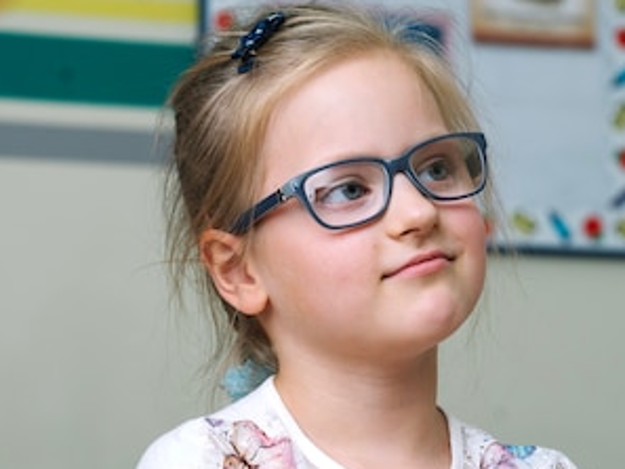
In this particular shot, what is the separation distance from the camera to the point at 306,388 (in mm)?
1713

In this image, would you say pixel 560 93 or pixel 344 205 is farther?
pixel 560 93

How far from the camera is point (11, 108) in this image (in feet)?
9.90

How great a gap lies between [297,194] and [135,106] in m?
1.42

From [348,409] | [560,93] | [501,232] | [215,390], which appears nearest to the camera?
[348,409]

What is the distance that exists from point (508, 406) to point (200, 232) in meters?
1.52

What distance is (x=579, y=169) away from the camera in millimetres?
3399

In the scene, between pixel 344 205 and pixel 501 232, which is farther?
pixel 501 232

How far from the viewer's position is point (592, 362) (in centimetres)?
339

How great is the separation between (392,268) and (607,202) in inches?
70.3

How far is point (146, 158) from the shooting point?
10.1ft

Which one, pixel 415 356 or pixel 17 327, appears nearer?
pixel 415 356

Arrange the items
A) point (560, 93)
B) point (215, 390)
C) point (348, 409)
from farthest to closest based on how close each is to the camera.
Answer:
1. point (560, 93)
2. point (215, 390)
3. point (348, 409)

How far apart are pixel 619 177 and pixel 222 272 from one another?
172 cm

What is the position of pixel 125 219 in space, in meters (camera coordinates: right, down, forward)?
(-0.32, -0.02, 3.06)

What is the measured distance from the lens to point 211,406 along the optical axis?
2.22 metres

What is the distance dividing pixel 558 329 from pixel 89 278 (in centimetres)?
91

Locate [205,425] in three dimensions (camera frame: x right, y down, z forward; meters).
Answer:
(-0.10, 0.17, 1.64)

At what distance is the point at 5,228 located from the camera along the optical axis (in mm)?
2978

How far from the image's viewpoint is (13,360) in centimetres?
294

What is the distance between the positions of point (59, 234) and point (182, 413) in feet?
1.18

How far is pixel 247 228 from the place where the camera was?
1795 mm

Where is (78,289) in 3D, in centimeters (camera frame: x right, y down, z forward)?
(-39, 9, 301)
